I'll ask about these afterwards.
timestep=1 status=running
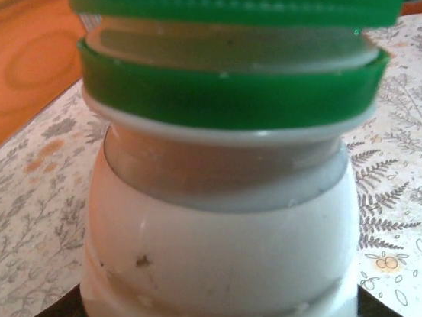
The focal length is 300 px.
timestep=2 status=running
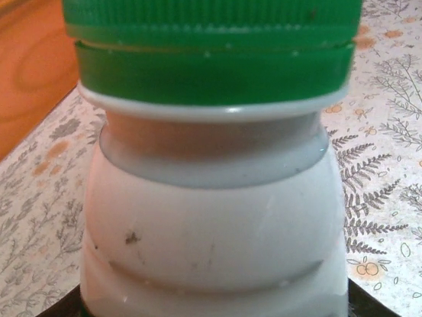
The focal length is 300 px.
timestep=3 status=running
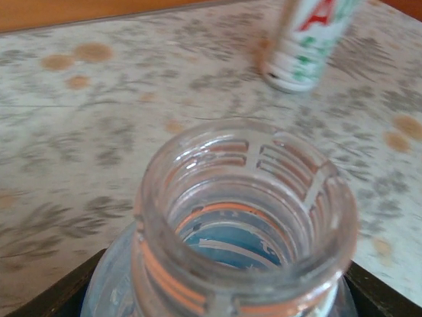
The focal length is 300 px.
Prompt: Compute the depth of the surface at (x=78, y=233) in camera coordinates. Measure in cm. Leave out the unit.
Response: 19.0

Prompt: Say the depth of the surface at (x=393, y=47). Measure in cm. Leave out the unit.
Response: 47.1

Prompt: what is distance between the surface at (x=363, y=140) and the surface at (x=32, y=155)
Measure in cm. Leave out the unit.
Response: 30.2

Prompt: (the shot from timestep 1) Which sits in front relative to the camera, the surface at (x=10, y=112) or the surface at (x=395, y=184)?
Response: surface at (x=395, y=184)

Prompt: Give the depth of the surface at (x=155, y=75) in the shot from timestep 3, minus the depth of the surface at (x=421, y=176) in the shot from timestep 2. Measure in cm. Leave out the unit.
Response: 7.7

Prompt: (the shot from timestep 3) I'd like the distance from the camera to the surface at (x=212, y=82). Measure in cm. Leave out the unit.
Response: 32.3

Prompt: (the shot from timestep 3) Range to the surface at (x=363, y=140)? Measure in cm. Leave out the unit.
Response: 30.4

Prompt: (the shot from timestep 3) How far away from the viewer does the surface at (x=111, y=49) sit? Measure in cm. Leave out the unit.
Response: 33.1

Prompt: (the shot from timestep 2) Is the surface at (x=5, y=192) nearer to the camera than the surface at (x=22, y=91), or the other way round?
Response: surface at (x=5, y=192)

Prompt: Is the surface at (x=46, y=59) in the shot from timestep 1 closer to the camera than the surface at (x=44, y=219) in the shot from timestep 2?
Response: no

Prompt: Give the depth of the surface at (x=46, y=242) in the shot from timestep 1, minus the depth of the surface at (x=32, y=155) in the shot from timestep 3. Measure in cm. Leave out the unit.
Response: 8.5

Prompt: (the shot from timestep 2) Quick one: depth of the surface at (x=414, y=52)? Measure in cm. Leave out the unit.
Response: 34.7

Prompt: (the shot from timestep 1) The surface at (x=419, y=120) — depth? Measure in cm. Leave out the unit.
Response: 30.8

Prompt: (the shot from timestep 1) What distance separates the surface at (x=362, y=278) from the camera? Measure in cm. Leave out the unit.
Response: 20.4

